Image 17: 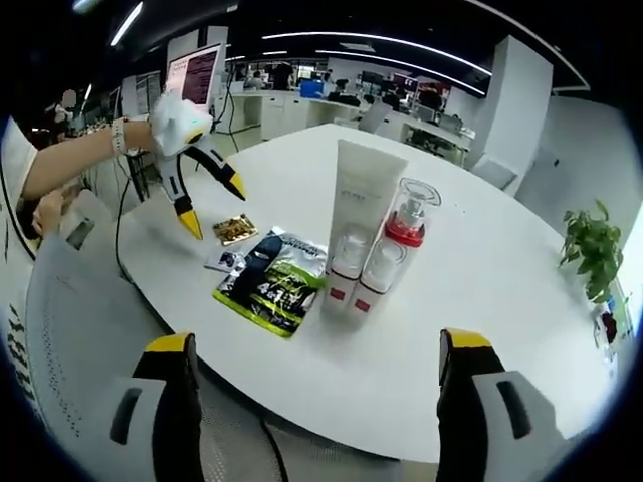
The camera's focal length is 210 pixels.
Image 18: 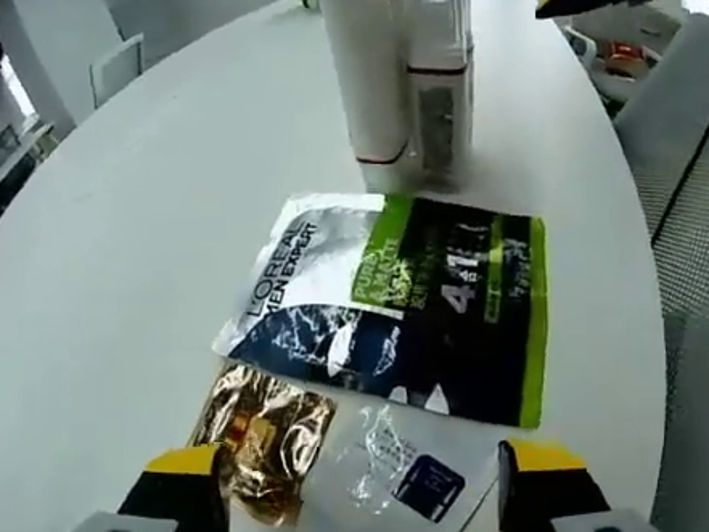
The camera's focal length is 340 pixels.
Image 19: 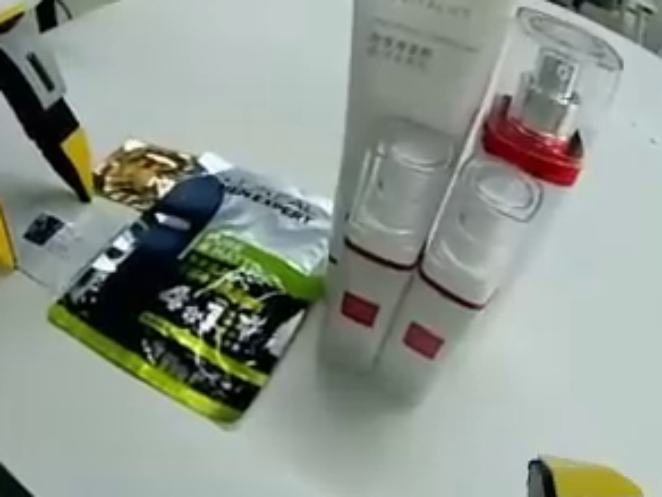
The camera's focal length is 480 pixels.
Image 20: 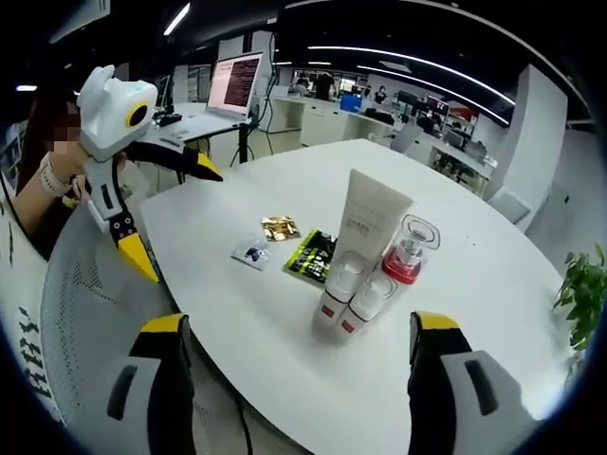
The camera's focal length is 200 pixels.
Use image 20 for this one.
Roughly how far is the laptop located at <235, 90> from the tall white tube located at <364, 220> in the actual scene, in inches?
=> 25.5 inches
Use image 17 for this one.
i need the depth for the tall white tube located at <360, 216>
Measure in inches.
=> 7.5 inches
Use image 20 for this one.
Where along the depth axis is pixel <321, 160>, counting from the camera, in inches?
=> 27.1 inches
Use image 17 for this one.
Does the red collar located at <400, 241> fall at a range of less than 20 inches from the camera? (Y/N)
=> Y
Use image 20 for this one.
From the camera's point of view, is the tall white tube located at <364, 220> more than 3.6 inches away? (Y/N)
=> Y
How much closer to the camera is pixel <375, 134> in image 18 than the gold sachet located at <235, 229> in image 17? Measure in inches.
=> 7.0 inches
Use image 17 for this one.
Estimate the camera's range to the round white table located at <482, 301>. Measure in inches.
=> 11.0 inches
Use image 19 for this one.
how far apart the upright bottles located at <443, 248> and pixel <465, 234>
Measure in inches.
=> 0.4 inches
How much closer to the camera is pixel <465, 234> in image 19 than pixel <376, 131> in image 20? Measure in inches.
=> 98.1 inches
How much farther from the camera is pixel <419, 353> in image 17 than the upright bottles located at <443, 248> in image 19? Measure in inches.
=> 2.3 inches
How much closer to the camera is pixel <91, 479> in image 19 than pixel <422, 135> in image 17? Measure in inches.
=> 102.5 inches
